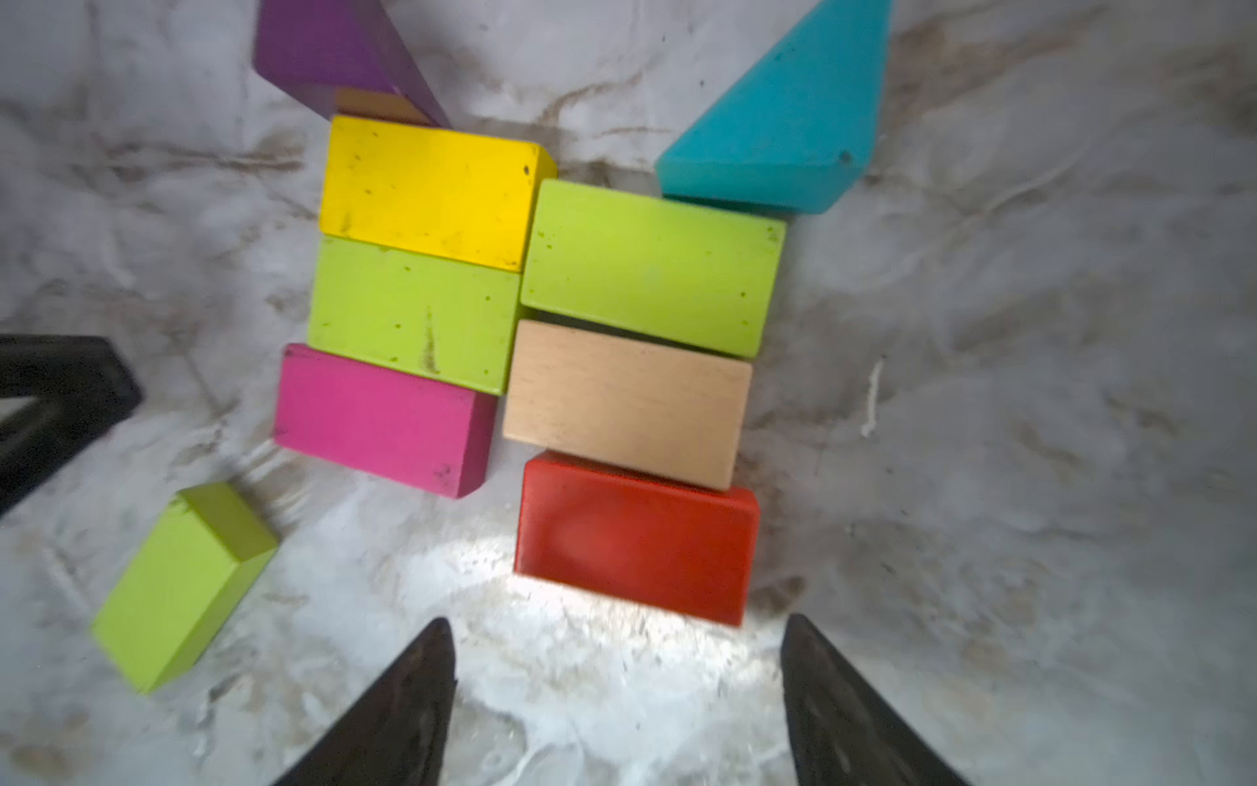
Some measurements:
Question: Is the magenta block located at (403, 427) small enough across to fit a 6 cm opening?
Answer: Yes

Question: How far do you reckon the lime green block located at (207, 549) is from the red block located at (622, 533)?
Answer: Approx. 13.1 cm

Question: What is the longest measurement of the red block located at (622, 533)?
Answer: Approx. 5.3 cm

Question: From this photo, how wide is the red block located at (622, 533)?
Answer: Approx. 2.7 cm

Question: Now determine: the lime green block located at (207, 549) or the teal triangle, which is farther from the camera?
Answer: The lime green block

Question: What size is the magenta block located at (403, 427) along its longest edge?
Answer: Approx. 6.2 cm

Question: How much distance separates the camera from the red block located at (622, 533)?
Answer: Approx. 10.1 cm

